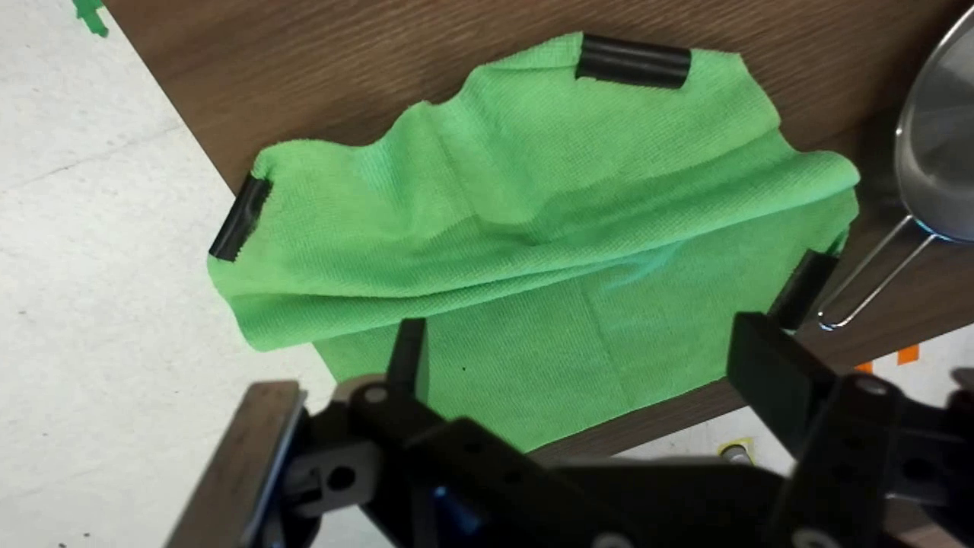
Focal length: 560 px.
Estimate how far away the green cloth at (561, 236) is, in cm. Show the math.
Real size ≈ 28.1 cm
Edge pixels: (267, 349), (792, 149)
Size in pixels = √((792 - 267)² + (349 - 149)²) = 562 px
Depth = focal length · real size / size in pixels = 560 · 28.1 / 562 = 28.0 cm
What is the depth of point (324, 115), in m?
0.26
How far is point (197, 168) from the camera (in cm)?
96.0
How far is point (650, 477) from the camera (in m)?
0.09
